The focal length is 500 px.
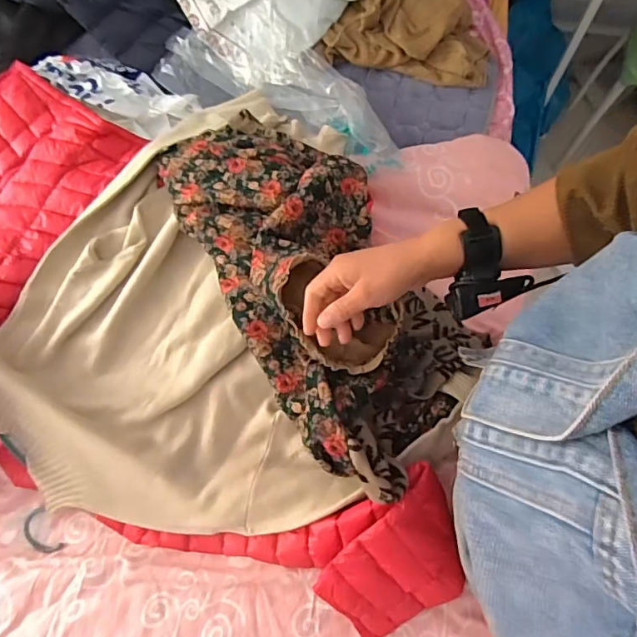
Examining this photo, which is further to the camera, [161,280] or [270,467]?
[161,280]

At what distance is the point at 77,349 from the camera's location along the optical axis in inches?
27.09

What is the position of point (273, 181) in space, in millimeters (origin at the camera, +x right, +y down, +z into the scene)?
(-57, -176, 640)

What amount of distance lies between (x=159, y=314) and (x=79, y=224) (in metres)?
0.176

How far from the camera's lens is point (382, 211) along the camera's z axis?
743mm

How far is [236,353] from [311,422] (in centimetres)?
16.3

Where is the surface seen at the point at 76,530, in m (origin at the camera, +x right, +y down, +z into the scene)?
(-0.301, 0.262, 0.644)

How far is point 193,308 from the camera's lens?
70.3 centimetres

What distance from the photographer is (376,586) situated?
566 millimetres

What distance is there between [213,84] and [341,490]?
67.8cm

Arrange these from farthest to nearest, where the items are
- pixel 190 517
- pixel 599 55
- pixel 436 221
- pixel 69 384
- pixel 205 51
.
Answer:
1. pixel 599 55
2. pixel 205 51
3. pixel 436 221
4. pixel 69 384
5. pixel 190 517

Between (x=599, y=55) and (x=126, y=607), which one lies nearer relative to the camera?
(x=126, y=607)

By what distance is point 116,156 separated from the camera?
782mm

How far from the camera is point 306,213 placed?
0.612 metres

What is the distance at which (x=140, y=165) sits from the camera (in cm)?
73.7

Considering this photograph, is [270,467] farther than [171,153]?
No

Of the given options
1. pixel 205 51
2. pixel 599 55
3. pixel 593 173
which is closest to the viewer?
pixel 593 173

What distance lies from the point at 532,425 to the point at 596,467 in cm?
4.9

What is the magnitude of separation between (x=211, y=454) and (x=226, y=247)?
0.262m

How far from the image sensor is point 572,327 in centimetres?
32.2

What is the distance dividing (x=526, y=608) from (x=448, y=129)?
74.7cm

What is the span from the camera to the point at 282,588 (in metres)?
0.614

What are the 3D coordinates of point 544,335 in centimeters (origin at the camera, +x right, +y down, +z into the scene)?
(14.8, 1.0, 32.9)
